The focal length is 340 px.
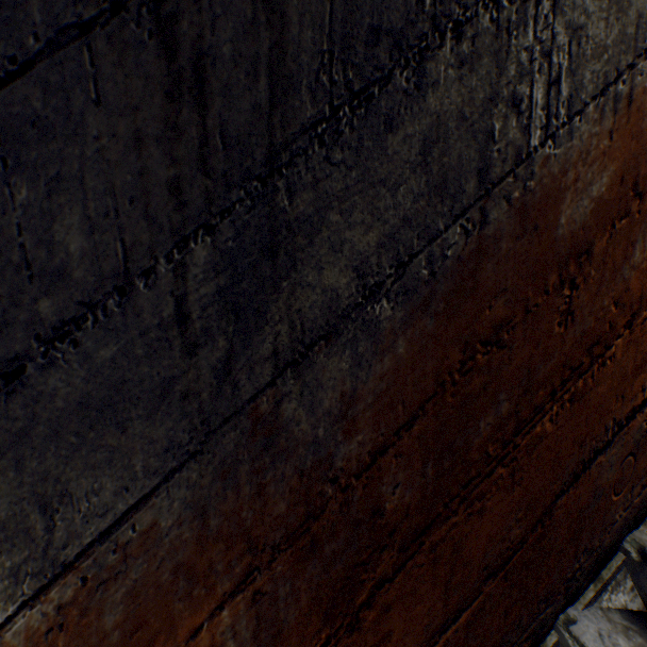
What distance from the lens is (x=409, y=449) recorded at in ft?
2.38

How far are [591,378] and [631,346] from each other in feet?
0.51

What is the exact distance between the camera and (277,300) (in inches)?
23.0

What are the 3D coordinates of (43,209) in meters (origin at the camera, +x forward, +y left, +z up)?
(0.46, 0.38, 0.15)

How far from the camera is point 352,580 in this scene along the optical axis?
2.42 ft

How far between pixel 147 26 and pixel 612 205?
0.98 m

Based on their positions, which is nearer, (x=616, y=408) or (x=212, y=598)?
(x=212, y=598)

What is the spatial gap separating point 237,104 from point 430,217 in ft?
1.25

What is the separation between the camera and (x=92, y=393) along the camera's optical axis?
0.52 m

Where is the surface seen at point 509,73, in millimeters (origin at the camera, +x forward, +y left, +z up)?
(649, -356, 479)

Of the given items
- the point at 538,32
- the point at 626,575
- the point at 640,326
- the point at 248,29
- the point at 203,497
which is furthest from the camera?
the point at 626,575

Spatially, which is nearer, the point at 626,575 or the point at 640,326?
the point at 640,326

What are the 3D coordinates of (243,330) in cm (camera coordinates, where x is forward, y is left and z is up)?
(57, 14, -1)

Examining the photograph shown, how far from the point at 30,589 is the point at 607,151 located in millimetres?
1376

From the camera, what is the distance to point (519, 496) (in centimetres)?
86

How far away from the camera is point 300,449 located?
65cm

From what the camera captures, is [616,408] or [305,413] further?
[616,408]

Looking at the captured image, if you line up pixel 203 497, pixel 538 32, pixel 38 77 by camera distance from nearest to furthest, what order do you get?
1. pixel 38 77
2. pixel 203 497
3. pixel 538 32

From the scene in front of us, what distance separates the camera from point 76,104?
45 cm

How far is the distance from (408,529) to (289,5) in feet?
3.27

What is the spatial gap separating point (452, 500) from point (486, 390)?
0.89 ft

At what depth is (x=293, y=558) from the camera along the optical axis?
680mm

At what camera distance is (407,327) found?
2.21 feet
